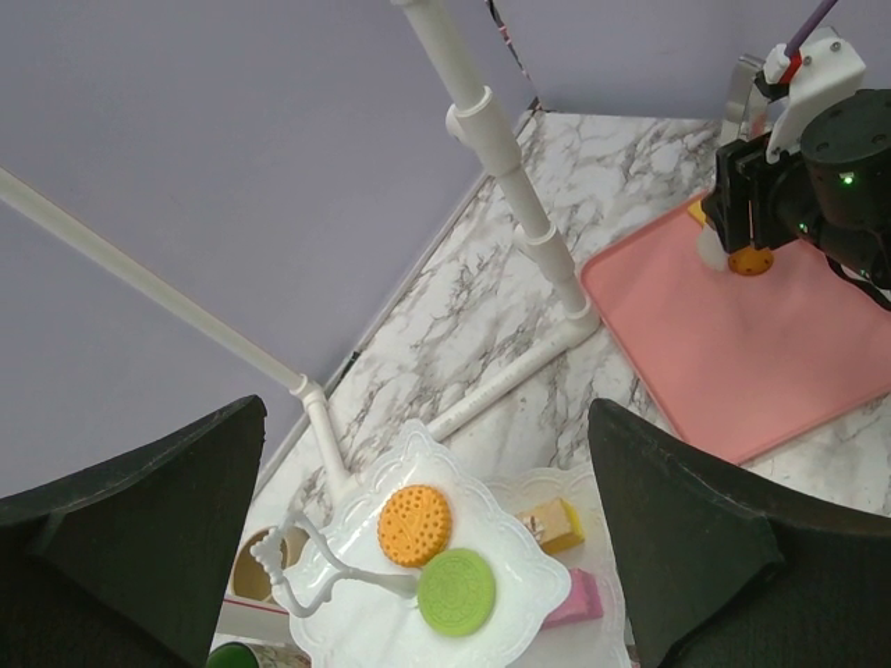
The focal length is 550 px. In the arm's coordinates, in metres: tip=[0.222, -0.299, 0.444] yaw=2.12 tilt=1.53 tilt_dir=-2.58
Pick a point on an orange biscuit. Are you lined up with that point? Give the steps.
Orange biscuit: at (415, 515)
Spot straight below the gripper: (680, 638)
Error right in the image ≈ -0.101 m
Error up in the image ≈ 0.040 m
Image right, in the arm's axes = (cos(yaw), sin(yaw)) = (cos(2.12), sin(2.12)) = (-0.522, 0.853)
Image up, in the arm's axes = (-sin(yaw), cos(yaw)) = (-0.853, -0.522)
Move = error right * image right + error up * image up = -0.101 * (-0.522, 0.853) + 0.040 * (-0.853, -0.522) = (0.019, -0.107) m
Goal = tip + move = (0.222, -0.299) + (0.019, -0.107) = (0.241, -0.406) m
Distance to move = sqrt(0.019^2 + (-0.107)^2) = 0.109 m
Lined up (within 0.02 m)? 0.109 >= 0.02, so no
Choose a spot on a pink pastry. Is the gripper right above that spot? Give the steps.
Pink pastry: at (582, 606)
Spot straight below the gripper: (680, 638)
Error right in the image ≈ -0.036 m
Error up in the image ≈ 0.001 m
Image right, in the arm's axes = (cos(yaw), sin(yaw)) = (cos(2.12), sin(2.12)) = (-0.522, 0.853)
Image up, in the arm's axes = (-sin(yaw), cos(yaw)) = (-0.853, -0.522)
Move = error right * image right + error up * image up = -0.036 * (-0.522, 0.853) + 0.001 * (-0.853, -0.522) = (0.018, -0.031) m
Goal = tip + move = (0.222, -0.299) + (0.018, -0.031) = (0.240, -0.330) m
Distance to move = sqrt(0.018^2 + (-0.031)^2) = 0.036 m
Lined up (within 0.02 m)? 0.036 >= 0.02, so no
